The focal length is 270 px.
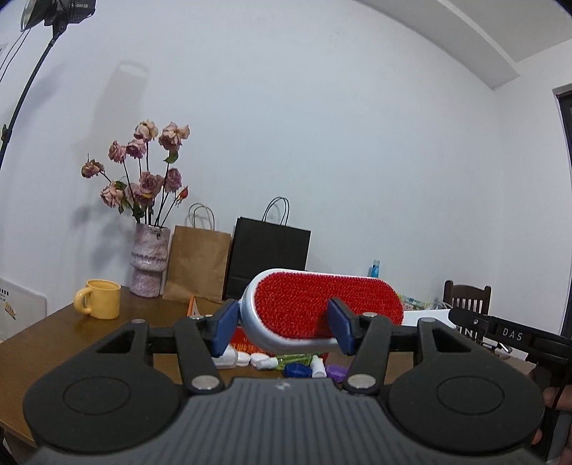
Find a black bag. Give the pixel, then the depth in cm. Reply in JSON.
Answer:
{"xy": [268, 257], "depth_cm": 89.0}

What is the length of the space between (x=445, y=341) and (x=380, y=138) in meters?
1.22

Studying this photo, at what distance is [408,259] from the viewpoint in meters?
1.16

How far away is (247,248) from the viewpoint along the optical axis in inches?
34.53

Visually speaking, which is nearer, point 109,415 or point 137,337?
point 109,415

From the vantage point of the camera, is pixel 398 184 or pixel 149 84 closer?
pixel 149 84

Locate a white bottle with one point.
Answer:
(229, 358)

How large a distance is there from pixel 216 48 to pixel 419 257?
4.448ft

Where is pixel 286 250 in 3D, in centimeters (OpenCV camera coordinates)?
(0.5, 4.0, 90.4)

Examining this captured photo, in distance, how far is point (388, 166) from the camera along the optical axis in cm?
113.0

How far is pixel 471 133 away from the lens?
1.31m

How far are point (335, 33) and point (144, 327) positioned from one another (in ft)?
4.97

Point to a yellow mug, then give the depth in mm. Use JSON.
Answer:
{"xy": [100, 299], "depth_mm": 501}

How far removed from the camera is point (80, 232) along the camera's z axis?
0.82 metres

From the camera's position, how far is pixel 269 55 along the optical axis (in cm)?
99.3

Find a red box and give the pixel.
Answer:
(243, 340)

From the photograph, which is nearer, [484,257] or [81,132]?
[81,132]

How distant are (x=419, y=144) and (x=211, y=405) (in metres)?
1.44

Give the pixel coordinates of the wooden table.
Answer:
(54, 340)

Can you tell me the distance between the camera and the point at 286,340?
0.437 ft

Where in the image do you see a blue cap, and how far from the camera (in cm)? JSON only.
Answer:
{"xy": [297, 370], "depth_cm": 47.0}

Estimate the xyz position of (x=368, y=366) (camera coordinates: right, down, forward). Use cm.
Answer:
(2.4, 3.6, 6.7)

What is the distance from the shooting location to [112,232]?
0.86 m
